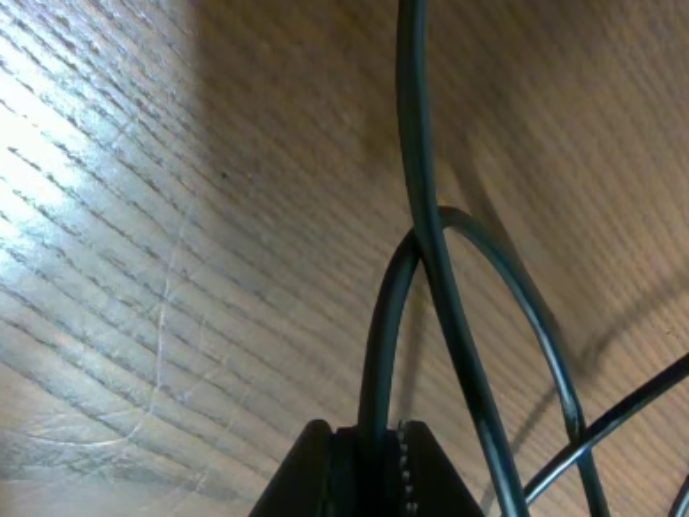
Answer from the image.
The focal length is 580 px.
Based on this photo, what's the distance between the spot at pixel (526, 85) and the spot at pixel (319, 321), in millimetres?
Roughly 74 millimetres.
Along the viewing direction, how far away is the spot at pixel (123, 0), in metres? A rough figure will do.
Roughly 0.10 metres from the viewpoint.
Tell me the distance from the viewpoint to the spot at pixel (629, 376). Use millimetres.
Somewhere near 181 millimetres.
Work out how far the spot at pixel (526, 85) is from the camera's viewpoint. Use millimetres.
Roughly 125 millimetres.
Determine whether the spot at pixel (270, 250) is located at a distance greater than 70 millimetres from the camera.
yes
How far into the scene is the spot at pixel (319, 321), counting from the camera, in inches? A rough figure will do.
The depth is 6 inches.
